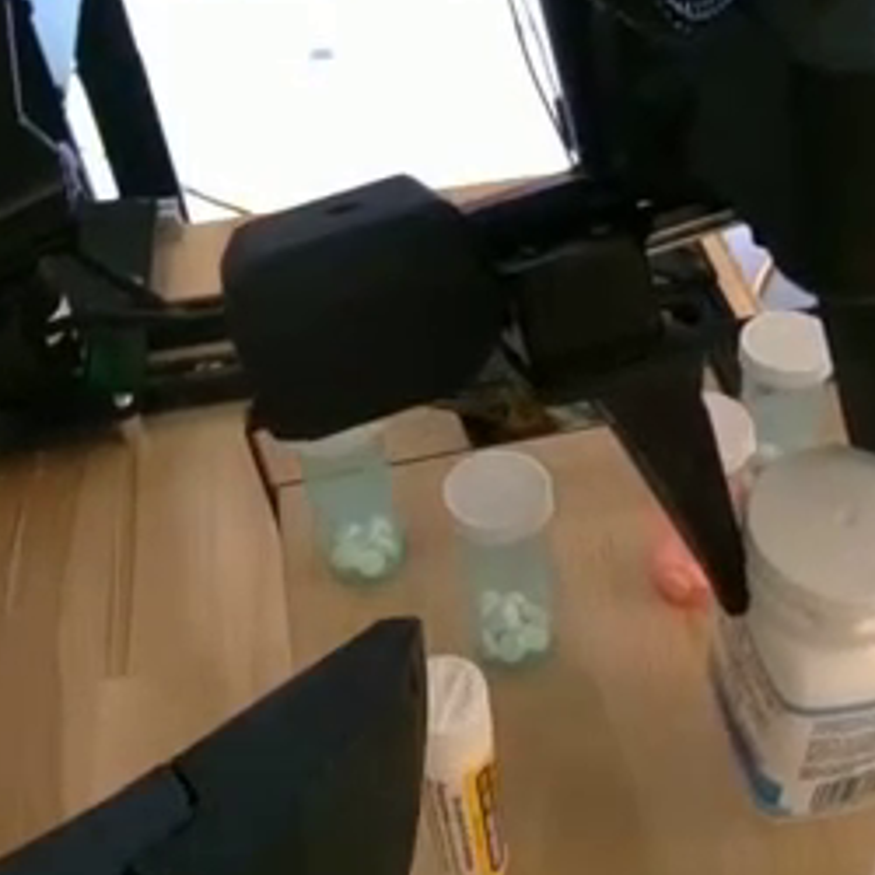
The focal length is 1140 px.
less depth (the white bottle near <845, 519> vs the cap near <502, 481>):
The white bottle
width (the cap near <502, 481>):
0.025 m
